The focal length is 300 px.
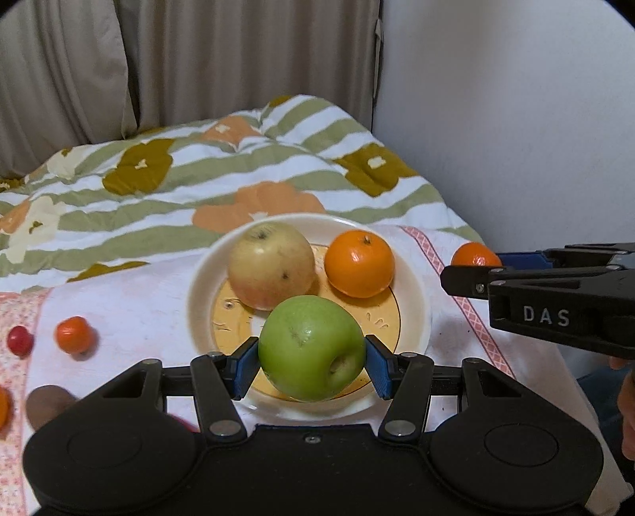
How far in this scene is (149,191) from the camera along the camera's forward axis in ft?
2.256

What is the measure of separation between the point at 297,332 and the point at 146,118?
120.8cm

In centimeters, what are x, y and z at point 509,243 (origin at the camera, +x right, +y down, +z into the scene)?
(55.6, -9.2, 69.5)

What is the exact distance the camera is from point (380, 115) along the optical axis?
117.4cm

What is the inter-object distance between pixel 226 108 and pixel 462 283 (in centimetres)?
125.6

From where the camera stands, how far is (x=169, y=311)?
24.8 cm

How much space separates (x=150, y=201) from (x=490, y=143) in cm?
93.1

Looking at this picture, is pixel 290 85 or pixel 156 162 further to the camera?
pixel 290 85

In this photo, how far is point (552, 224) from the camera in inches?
21.10

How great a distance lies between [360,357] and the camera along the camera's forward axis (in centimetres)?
13.0

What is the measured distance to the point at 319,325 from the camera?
4.89 inches

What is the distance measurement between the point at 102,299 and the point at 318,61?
1244 millimetres

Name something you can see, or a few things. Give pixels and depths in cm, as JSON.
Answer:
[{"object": "white cloth", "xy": [139, 301], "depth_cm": 25.2}, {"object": "striped floral quilt", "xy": [237, 174], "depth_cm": 69.3}, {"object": "green apple", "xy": [312, 348], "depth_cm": 11.9}, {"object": "plate", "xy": [202, 293], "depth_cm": 23.8}]

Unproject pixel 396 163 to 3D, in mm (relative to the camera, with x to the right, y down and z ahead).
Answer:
(229, -304, 741)

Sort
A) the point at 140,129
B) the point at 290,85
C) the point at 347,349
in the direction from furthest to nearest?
the point at 290,85 → the point at 140,129 → the point at 347,349

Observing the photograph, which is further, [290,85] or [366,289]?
[290,85]

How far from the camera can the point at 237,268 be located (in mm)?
219

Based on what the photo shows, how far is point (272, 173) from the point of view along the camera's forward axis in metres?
0.703
